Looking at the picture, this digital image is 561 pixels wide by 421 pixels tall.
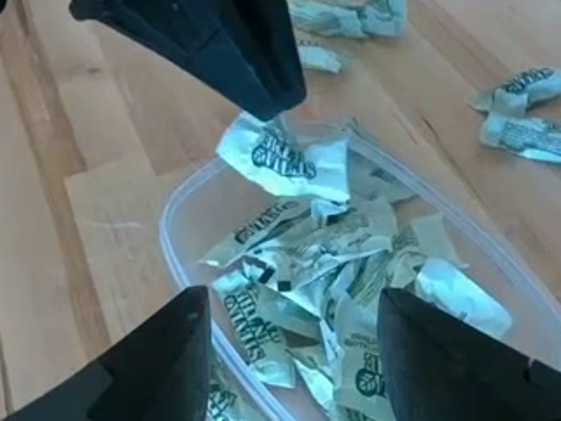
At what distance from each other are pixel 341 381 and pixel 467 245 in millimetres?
112

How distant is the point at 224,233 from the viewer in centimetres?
26.3

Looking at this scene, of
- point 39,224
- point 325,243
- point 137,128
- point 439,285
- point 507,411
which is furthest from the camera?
point 137,128

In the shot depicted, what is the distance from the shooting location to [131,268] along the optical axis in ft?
0.828

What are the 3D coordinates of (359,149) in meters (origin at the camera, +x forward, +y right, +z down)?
(0.283, 0.038, -0.030)

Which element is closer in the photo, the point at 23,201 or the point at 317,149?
the point at 317,149

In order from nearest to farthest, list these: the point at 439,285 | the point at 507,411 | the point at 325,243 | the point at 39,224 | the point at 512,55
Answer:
the point at 507,411 < the point at 439,285 < the point at 325,243 < the point at 39,224 < the point at 512,55

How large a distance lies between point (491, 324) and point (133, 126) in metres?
0.203

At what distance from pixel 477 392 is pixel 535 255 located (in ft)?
0.665

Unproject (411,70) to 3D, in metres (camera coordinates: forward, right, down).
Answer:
(0.324, 0.073, -0.079)

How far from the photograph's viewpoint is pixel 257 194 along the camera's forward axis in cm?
27.5

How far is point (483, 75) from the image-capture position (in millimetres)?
321

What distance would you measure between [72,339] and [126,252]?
0.046 meters

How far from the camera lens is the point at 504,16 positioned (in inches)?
13.77

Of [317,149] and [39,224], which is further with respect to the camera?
[39,224]

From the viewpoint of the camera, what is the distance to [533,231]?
261 millimetres

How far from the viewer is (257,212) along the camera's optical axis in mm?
269

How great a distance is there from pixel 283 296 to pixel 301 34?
191 mm

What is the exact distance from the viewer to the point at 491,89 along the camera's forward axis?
0.314 m

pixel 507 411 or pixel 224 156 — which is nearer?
pixel 507 411

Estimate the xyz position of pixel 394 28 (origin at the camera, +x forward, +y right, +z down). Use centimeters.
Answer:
(33.1, 6.5, -10.5)

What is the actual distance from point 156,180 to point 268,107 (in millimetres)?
104

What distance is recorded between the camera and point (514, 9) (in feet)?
1.161
